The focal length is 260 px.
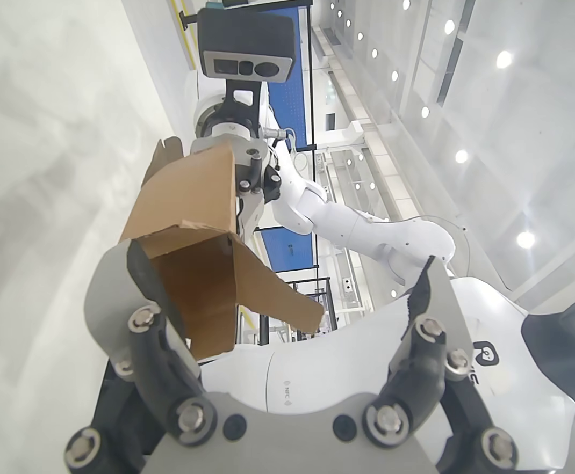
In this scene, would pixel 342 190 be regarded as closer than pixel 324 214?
No

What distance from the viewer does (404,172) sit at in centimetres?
563.7

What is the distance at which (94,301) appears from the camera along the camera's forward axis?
0.083 meters

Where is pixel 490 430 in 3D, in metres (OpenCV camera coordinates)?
(0.050, 0.048, 0.057)

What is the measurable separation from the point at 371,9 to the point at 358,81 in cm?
149.2

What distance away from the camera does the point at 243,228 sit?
0.189 m

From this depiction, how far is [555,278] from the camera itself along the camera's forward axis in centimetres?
331.7

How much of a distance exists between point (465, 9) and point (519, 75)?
1.508 meters

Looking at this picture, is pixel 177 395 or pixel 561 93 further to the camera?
pixel 561 93

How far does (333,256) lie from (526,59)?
4.442 meters

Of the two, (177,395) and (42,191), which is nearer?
(177,395)

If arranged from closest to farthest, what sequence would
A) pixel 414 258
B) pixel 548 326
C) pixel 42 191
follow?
pixel 42 191 → pixel 548 326 → pixel 414 258

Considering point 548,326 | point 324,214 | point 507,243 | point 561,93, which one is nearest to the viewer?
point 548,326

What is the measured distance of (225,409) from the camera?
5.8 centimetres

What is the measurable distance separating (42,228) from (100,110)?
19.0 centimetres

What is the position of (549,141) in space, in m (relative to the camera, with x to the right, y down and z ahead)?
(3.456, -1.274, 3.127)

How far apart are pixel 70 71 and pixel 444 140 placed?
567.5 cm

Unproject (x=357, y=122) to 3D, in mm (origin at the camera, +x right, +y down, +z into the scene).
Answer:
(1655, -2734, 6125)

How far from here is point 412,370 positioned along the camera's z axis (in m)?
0.065

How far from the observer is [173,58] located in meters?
2.100

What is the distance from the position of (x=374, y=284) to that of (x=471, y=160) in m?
2.883

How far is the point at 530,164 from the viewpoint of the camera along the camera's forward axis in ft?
11.179

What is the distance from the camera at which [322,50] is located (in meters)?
6.560
